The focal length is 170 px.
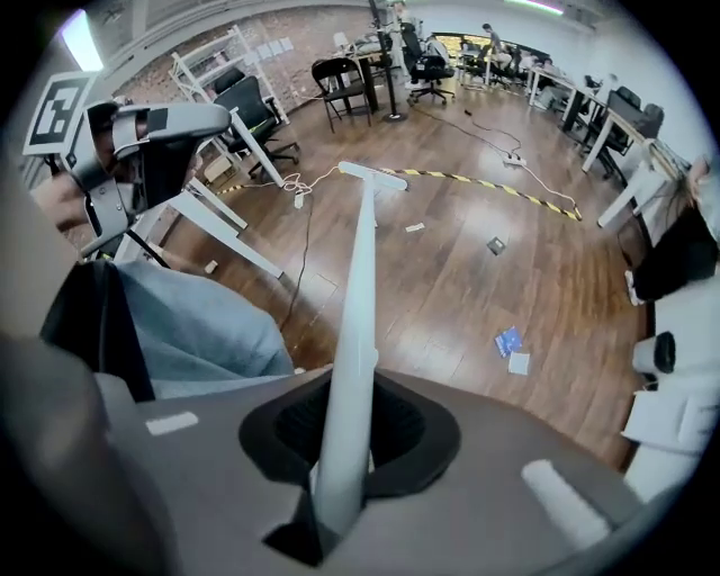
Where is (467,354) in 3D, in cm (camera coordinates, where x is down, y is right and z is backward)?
(29.9, 46.9, -61.6)

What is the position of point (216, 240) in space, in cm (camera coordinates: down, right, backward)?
(-42.3, -133.9, -133.3)

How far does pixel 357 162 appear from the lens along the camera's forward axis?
1221 mm

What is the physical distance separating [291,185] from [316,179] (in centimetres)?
24.2

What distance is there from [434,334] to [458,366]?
16.9 cm

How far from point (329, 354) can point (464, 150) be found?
1.763 m

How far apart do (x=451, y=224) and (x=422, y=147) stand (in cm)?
84.8

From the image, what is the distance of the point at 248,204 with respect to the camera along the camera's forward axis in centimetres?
140.0

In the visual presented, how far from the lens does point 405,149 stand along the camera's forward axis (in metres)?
1.163

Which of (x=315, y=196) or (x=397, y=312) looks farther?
(x=315, y=196)

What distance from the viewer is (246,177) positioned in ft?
5.457

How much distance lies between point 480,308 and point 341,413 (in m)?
0.819

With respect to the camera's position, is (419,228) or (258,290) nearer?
(419,228)

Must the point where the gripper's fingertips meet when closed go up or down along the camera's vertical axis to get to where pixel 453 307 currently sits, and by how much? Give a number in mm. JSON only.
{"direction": "down", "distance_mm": 52}

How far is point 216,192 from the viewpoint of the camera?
1.793 metres

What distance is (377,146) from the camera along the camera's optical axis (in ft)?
4.118

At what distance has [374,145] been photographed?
4.170 feet

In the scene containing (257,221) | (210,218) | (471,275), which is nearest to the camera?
(210,218)

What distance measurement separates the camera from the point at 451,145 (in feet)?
3.538

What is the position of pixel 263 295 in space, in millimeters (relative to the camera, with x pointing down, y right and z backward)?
(67, -568, -968)

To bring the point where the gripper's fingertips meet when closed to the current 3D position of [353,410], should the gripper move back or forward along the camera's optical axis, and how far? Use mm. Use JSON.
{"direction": "back", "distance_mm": 31}

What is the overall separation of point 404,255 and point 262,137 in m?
1.816

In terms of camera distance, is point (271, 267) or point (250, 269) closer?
point (271, 267)

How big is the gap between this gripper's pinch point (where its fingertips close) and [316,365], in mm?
754

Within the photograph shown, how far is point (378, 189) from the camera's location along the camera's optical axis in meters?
1.049

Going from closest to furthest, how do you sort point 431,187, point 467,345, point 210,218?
point 210,218 < point 467,345 < point 431,187

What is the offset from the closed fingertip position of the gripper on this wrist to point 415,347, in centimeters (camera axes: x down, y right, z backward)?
(21.6, 26.1, -57.7)
